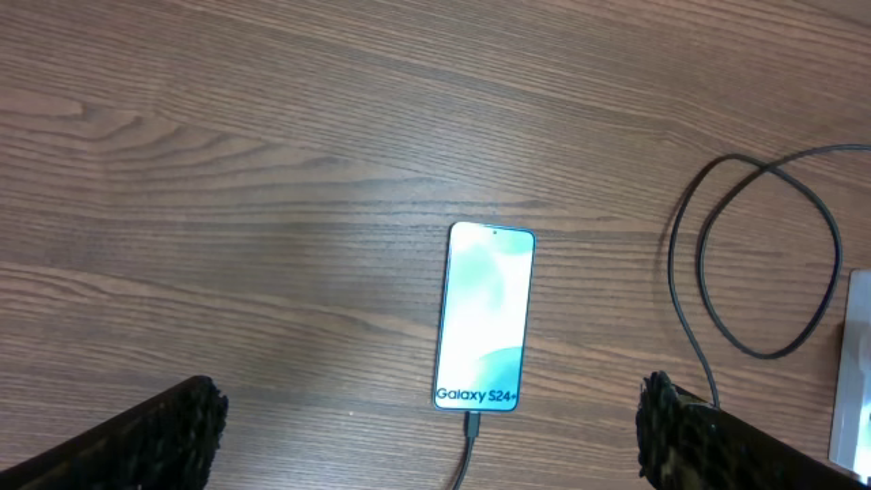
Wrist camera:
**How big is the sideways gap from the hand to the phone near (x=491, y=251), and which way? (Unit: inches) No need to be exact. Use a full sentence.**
To line the gripper up with the phone near (x=491, y=251), it needs to move 2 inches to the right.

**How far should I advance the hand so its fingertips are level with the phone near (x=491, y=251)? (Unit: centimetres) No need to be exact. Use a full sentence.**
In the gripper's forward direction, the gap from the tips to the phone near (x=491, y=251) measures 27 centimetres.

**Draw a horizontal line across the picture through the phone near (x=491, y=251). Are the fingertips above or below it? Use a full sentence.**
The fingertips appear below the phone near (x=491, y=251) in the picture.

